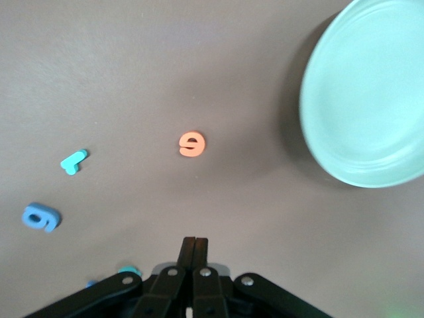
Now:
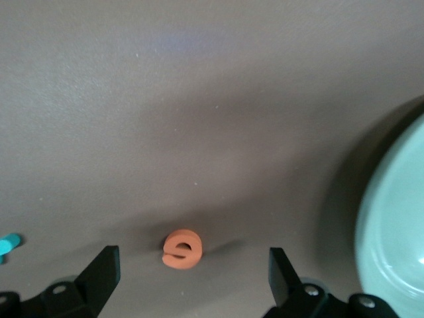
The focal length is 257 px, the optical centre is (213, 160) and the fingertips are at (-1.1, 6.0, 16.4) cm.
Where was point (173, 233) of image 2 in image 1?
[184, 133]
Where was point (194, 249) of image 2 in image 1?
[199, 141]
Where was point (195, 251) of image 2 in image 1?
[200, 143]
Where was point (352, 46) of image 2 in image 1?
out of view
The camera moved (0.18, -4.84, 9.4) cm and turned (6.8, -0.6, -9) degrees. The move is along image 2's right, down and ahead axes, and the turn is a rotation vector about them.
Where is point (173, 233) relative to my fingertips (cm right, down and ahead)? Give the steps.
In image 1: (184, 133)
Lens distortion: small
With the camera's turn undone = (184, 133) rotated by (-6.8, 0.6, 9) degrees = (189, 160)
Shift in y = 160 - 233 = -73 px
Pixels from centre = 160 - 160 = 0 px
Depth = (focal length × move down - pixels from centre × move ahead) / shift = (257 × (-4.84) - 0 × 9.4) / (-73) = (-1243.88 - 0) / (-73) = -1243.88 / (-73) = 17.0 cm
Right of the camera = (x - centre x) × depth / focal length = (173 - 213) × 17.0 / 257 = -2.6 cm
Down from the camera = (y - centre y) × depth / focal length = (233 - 160) × 17.0 / 257 = 4.8 cm
From the fingertips = (right, down, depth) - fingertips = (-2.6, 4.8, 17.0) - (-1.1, 6.0, 16.4) = (-1.5, -1.2, 0.6) cm
Would closing now pinch that exact spot? maybe
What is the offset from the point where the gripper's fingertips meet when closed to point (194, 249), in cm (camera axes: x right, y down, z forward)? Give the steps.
In image 1: (199, 141)
Lens distortion: small
With the camera's turn undone = (199, 141) rotated by (-6.8, 0.6, 9) degrees = (202, 170)
Shift in y = 170 - 249 = -79 px
Pixels from centre = 170 - 160 = 10 px
Depth = (focal length × move down - pixels from centre × move ahead) / shift = (257 × (-4.84) - 10 × 9.4) / (-79) = (-1243.88 - 94) / (-79) = -1337.88 / (-79) = 16.9 cm
Right of the camera = (x - centre x) × depth / focal length = (194 - 213) × 16.9 / 257 = -1.2 cm
Down from the camera = (y - centre y) × depth / focal length = (249 - 160) × 16.9 / 257 = 5.9 cm
From the fingertips = (right, down, depth) - fingertips = (-1.2, 5.9, 16.9) - (-1.1, 6.0, 16.4) = (-0.1, -0.1, 0.5) cm
Would closing now pinch that exact spot? yes
